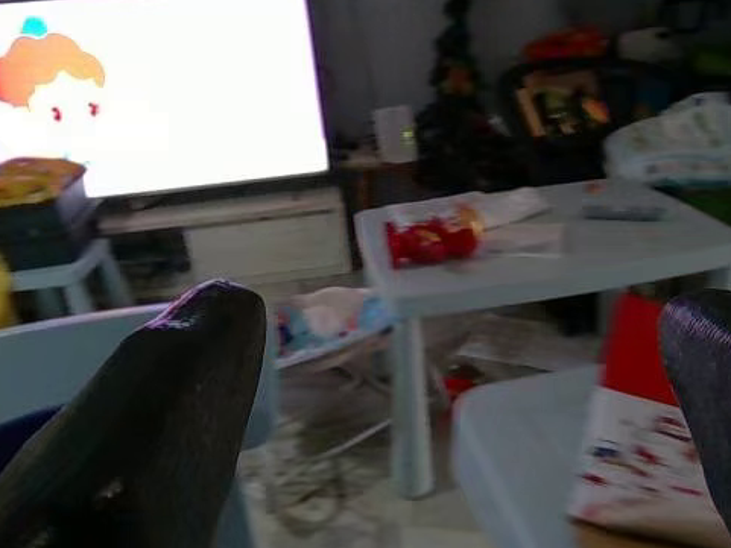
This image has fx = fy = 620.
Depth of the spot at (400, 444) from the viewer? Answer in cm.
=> Estimated at 121.0 cm.
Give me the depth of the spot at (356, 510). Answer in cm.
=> 124.2 cm, roughly.
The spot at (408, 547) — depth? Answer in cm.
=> Looks like 114.4 cm.
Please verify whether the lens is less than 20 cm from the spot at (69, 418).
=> yes
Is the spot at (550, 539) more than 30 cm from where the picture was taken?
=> no
